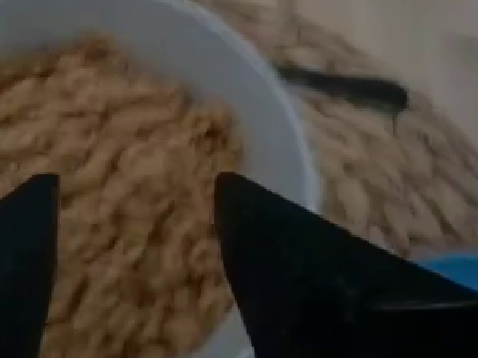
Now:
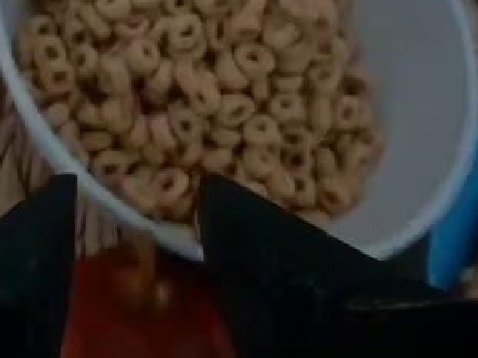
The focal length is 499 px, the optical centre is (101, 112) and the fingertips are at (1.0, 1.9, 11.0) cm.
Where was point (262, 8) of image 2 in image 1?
[106, 163]
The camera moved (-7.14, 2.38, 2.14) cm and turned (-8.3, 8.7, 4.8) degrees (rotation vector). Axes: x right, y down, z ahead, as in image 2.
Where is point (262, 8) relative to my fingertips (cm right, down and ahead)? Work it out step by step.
Match in image 1: (106, 163)
Lens distortion: small
Corrected for the turn = (106, 163) rotated by (8.3, -8.7, -4.8) degrees = (31, 93)
Disparity in x = 31 − 262 = -231 px
Pixels from centre = 31 − 101 = -70 px
Depth = (focal length × move right − pixels from centre × move ahead) ÷ disparity = (499 × (-7.14) − (-70) × 2.14) ÷ (-231) = (-3562.86 − (-149.8)) ÷ (-231) = -3413.06 ÷ (-231) = 14.8 cm
Right of the camera = (x − centre x) × depth ÷ focal length = (262 − 101) × 14.8 ÷ 499 = 4.8 cm
Down from the camera = (y − centre y) × depth ÷ focal length = (8 − 112) × 14.8 ÷ 499 = -3.1 cm
Offset = (right, down, depth) − fingertips = (4.8, -3.1, 14.8) − (1.0, 1.9, 11.0) = (3.8, -5.0, 3.8) cm
Would closing now pinch that exact spot? no
